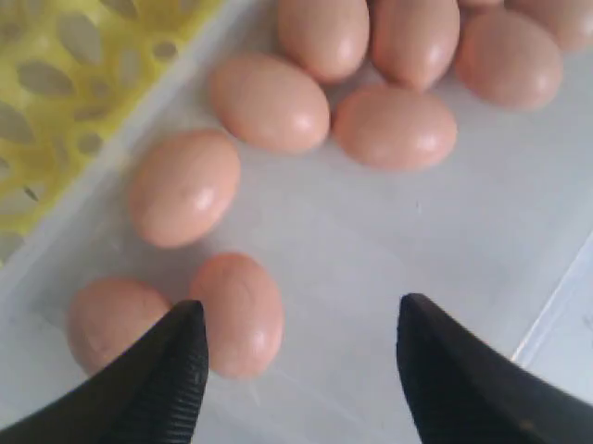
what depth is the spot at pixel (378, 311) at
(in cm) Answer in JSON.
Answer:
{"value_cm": 24.3}
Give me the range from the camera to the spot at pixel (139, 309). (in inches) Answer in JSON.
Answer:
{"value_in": 7.3}
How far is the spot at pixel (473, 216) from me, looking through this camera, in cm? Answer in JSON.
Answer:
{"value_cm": 25.3}
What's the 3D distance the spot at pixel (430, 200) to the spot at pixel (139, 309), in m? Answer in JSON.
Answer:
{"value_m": 0.158}
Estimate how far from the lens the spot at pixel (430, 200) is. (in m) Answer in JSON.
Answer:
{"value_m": 0.250}
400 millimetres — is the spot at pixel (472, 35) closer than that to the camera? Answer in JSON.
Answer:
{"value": true}
